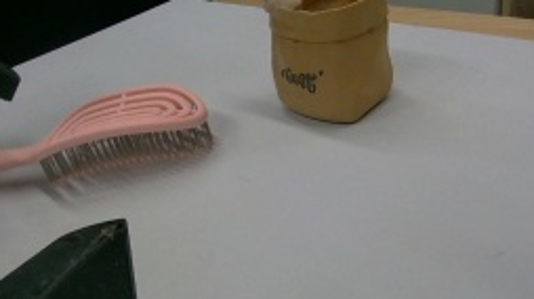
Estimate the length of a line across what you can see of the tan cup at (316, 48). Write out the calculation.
Actual size: about 7.6 cm
Opposite edges: (272, 48), (387, 48)
Size in pixels = 387 - 272 = 115 px
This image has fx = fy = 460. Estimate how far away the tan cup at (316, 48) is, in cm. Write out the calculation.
Depth = focal length * actual size / size in pixels = 460 * 7.6 / 115 = 30.4 cm
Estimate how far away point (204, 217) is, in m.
0.26
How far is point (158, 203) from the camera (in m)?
0.28
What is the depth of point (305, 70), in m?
0.29
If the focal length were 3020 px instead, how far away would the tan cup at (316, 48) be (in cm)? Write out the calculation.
Depth = focal length * actual size / size in pixels = 3020 * 7.6 / 115 = 199.6 cm
